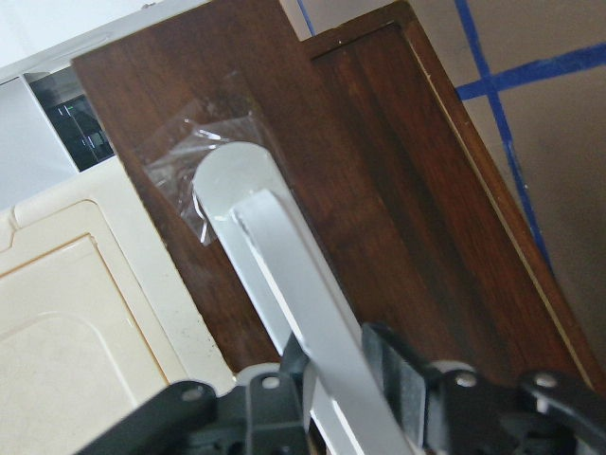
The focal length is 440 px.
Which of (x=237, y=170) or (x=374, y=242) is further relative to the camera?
(x=374, y=242)

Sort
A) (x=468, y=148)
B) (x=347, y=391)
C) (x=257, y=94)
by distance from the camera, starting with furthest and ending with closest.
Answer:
(x=468, y=148) → (x=257, y=94) → (x=347, y=391)

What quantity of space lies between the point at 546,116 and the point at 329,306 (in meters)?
0.174

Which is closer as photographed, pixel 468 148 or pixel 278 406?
pixel 278 406

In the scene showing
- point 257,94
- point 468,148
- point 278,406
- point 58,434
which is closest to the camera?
point 278,406

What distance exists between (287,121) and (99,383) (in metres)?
0.189

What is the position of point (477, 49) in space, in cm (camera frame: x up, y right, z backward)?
(10.1, 9.6, -25.4)

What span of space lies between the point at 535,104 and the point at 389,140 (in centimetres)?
8.4

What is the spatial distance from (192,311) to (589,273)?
23.7 cm

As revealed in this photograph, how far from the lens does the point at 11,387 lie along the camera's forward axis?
0.246m

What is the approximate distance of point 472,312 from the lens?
0.283m

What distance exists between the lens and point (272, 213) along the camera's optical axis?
0.448ft

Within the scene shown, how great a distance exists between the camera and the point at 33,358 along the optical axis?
0.249 meters

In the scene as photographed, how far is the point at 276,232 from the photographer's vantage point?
13.6 cm

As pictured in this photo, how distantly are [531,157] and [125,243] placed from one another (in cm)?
24.3

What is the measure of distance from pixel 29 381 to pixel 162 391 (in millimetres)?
196

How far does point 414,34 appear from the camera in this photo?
28.9 cm

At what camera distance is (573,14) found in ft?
0.623

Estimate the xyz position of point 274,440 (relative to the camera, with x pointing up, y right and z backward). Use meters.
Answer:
(-0.042, -0.007, -0.086)

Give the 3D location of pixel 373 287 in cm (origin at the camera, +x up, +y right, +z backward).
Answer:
(-2.6, 2.6, -18.5)

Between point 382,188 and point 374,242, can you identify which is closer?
point 374,242

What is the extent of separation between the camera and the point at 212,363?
26.3 centimetres

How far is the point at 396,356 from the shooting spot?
125mm
